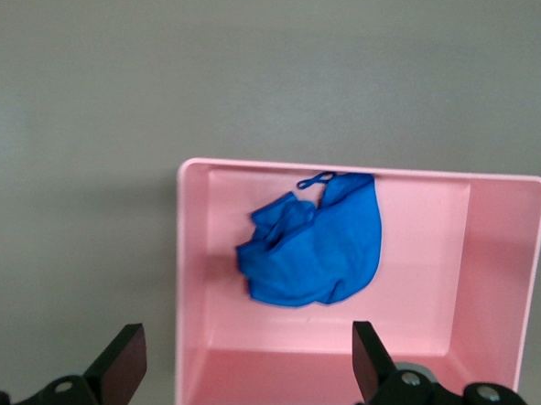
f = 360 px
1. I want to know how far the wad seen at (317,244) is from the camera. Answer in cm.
37.4 cm.
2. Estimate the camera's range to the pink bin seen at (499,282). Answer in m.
Close to 0.359 m.
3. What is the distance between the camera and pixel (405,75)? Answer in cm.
I'd say 38.5 cm.
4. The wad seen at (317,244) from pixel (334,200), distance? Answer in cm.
Just about 5.3 cm.
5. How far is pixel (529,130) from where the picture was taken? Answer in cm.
Estimated at 39.8 cm.
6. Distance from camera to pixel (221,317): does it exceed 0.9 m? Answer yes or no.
no
